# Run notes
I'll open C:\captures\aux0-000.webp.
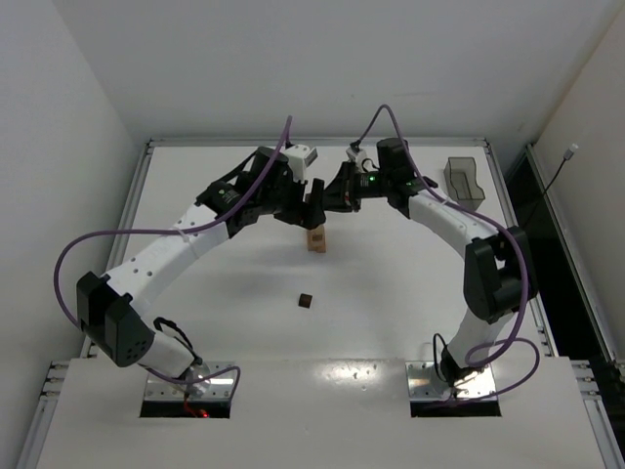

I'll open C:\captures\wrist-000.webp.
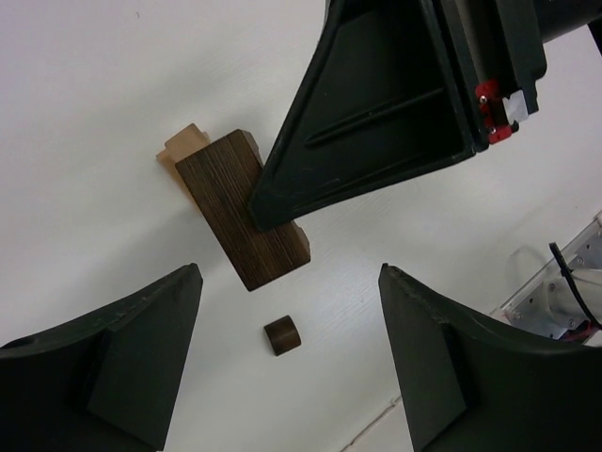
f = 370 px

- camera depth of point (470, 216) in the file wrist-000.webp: 45.7 cm.
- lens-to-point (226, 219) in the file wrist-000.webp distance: 14.6 cm.
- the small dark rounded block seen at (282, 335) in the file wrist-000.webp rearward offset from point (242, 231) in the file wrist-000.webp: 22.9 cm.
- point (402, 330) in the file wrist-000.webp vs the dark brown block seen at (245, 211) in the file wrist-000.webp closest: Point (402, 330) in the file wrist-000.webp.
